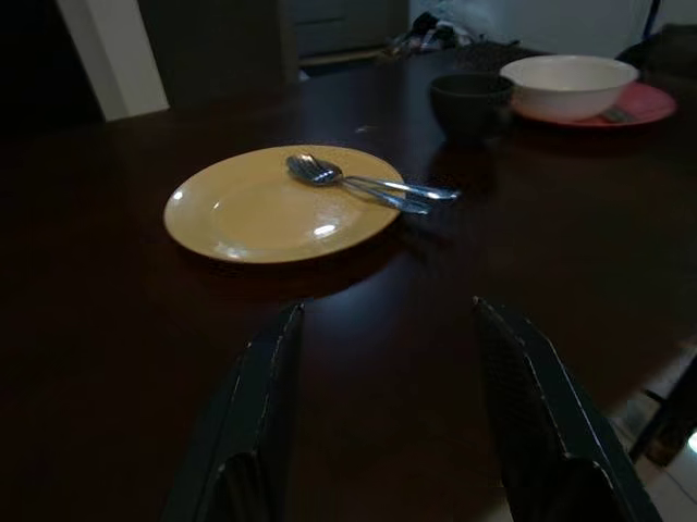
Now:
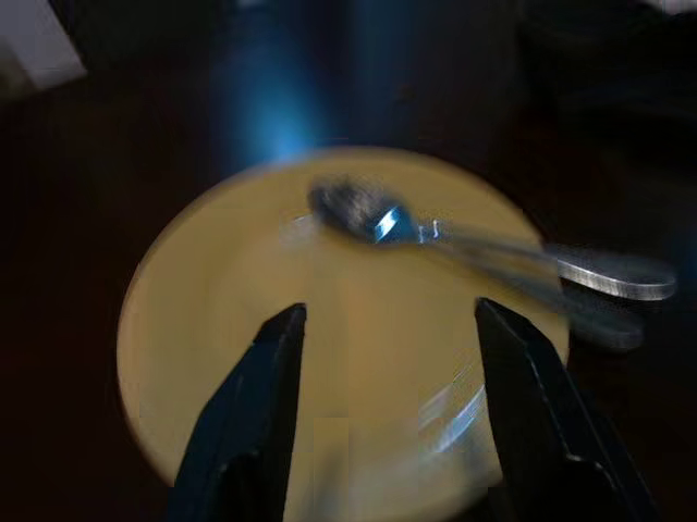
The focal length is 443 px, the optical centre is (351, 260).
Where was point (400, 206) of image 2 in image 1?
[333, 159]
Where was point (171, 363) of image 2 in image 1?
[195, 197]
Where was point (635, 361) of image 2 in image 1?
[424, 219]
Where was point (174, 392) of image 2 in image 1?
[193, 204]
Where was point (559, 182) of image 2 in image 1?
[431, 164]
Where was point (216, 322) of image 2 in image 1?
[221, 189]
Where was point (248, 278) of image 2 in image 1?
[243, 177]
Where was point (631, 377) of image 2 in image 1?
[419, 224]
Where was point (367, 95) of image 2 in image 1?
[343, 125]
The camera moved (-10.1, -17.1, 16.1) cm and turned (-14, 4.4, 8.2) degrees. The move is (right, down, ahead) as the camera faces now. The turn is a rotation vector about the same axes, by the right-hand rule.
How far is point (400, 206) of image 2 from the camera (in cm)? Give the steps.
In image 1: (333, 159)
Lens distortion: small
Corrected for the turn = (333, 159) rotated by (14, -4.4, -8.2) degrees = (271, 42)
Shift in y = 42 - 206 = -164 px
Pixels from centre = 42 - 260 = -218 px
Depth = (focal length * move down - pixels from centre * move ahead) / shift = (443 * (-17.1) - (-218) * 16.1) / (-164) = (-7575.3 - (-3509.8)) / (-164) = -4065.5 / (-164) = 24.8 cm
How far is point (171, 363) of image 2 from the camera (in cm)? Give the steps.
In image 1: (195, 197)
Lens distortion: small
Corrected for the turn = (195, 197) rotated by (14, -4.4, -8.2) degrees = (128, 105)
Shift in y = 105 - 363 = -258 px
Pixels from centre = 105 - 260 = -155 px
Depth = (focal length * move down - pixels from centre * move ahead) / shift = (443 * (-17.1) - (-155) * 16.1) / (-258) = (-7575.3 - (-2495.5)) / (-258) = -5079.8 / (-258) = 19.7 cm
